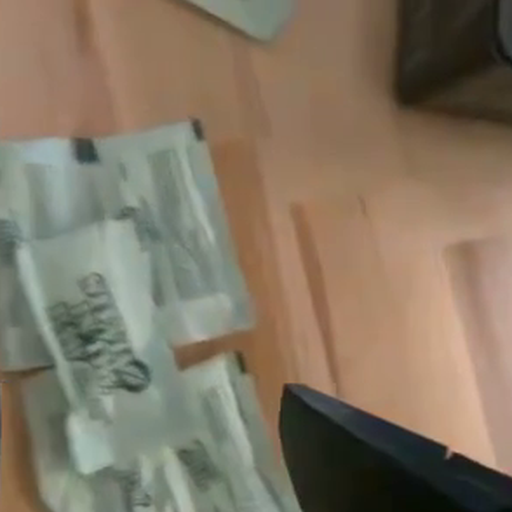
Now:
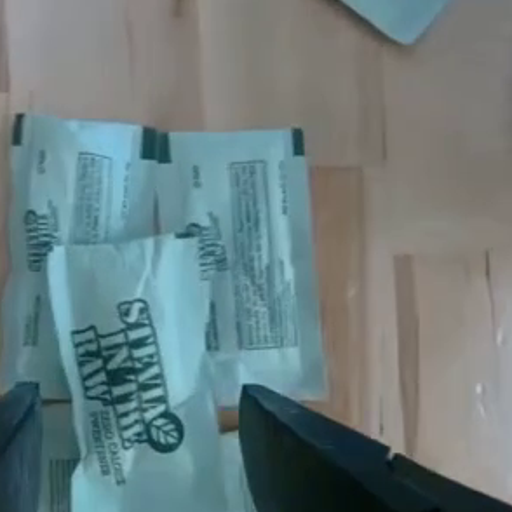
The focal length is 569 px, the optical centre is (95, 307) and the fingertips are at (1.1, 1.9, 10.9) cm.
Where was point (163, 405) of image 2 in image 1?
[129, 355]
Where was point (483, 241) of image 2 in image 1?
[355, 183]
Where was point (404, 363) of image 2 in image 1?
[313, 289]
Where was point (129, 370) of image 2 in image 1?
[97, 331]
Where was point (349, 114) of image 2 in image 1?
[232, 101]
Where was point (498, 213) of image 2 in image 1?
[363, 160]
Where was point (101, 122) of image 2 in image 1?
[39, 140]
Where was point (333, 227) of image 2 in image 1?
[237, 192]
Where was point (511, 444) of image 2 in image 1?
[405, 332]
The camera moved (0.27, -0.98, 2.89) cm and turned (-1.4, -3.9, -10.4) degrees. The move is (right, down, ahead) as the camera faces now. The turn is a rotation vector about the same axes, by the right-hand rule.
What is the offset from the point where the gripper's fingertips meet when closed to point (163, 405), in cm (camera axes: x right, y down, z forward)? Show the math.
Same point in image 1: (129, 355)
Lens distortion: small
With the camera's turn undone = (129, 355) rotated by (1.4, 3.9, 10.4) degrees = (160, 350)
Shift in y = 350 - 405 = -55 px
Pixels from centre = 350 - 307 = 43 px
Depth = (focal length * move down - pixels from centre * move ahead) / shift = (569 * (-0.98) - 43 * 2.89) / (-55) = (-557.62 - 124.27) / (-55) = -681.89 / (-55) = 12.4 cm
Right of the camera = (x - centre x) * depth / focal length = (163 - 95) * 12.4 / 569 = 1.5 cm
Down from the camera = (y - centre y) * depth / focal length = (405 - 307) * 12.4 / 569 = 2.1 cm
Offset = (right, down, depth) - fingertips = (1.5, 2.1, 12.4) - (1.1, 1.9, 10.9) = (0.4, 0.2, 1.5) cm
Is that point where the fingertips would close? maybe
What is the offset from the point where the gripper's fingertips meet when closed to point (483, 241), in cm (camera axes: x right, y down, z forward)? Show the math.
Same point in image 1: (355, 183)
Lens distortion: small
With the camera's turn undone = (355, 183) rotated by (1.4, 3.9, 10.4) degrees = (425, 218)
Shift in x = 425 - 483 = -58 px
Pixels from centre = 425 - 95 = 330 px
Depth = (focal length * move right - pixels from centre * move ahead) / shift = (569 * 0.27 - 330 * 2.89) / (-58) = (153.63 - 953.7) / (-58) = -800.07 / (-58) = 13.8 cm
Right of the camera = (x - centre x) * depth / focal length = (483 - 95) * 13.8 / 569 = 9.4 cm
Down from the camera = (y - centre y) * depth / focal length = (241 - 307) * 13.8 / 569 = -1.6 cm
Offset = (right, down, depth) - fingertips = (9.4, -1.6, 13.8) - (1.1, 1.9, 10.9) = (8.3, -3.5, 2.9) cm
Is that point where the fingertips would close? no
